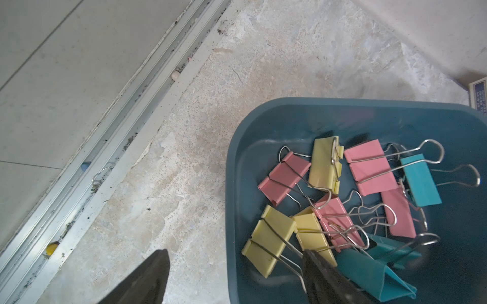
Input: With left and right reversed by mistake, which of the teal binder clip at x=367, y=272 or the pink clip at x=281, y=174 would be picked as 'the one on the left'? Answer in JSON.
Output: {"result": "the teal binder clip"}
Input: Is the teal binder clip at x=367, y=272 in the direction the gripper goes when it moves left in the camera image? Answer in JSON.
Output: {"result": "no"}
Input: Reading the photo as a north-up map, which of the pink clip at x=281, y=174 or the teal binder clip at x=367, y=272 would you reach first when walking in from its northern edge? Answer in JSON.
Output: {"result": "the pink clip"}
